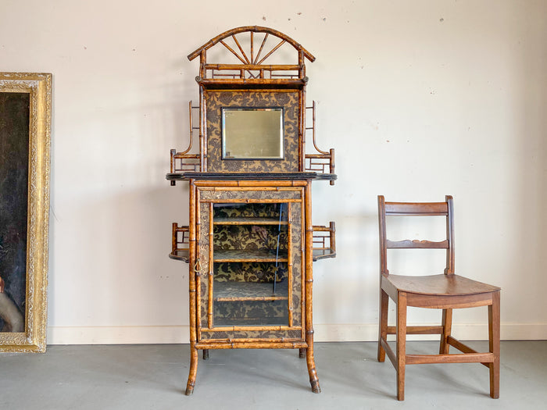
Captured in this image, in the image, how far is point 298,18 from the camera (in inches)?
92.2

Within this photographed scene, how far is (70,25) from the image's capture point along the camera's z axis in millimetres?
2322

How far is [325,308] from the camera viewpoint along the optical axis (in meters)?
2.41

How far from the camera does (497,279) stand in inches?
95.5

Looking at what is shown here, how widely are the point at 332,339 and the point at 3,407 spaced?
1.78 m

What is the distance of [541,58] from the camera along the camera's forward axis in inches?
94.3

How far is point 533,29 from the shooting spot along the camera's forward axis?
2381 mm

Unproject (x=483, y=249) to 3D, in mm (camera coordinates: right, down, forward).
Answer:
(1394, 296, 2416)

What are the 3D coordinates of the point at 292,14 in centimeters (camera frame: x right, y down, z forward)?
(12, -123, 234)

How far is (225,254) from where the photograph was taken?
1834 millimetres

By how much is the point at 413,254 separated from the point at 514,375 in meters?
0.83

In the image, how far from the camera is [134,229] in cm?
237

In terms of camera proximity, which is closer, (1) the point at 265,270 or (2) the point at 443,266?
(1) the point at 265,270

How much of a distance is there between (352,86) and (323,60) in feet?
0.82

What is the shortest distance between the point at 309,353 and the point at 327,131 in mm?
1356

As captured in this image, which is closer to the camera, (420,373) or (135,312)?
(420,373)

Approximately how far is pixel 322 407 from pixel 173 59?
217cm

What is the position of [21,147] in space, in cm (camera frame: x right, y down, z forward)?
(-158, -36, 228)

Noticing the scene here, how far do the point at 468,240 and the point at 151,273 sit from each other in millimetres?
2102

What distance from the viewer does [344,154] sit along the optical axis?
7.82 feet

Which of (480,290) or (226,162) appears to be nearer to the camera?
(480,290)
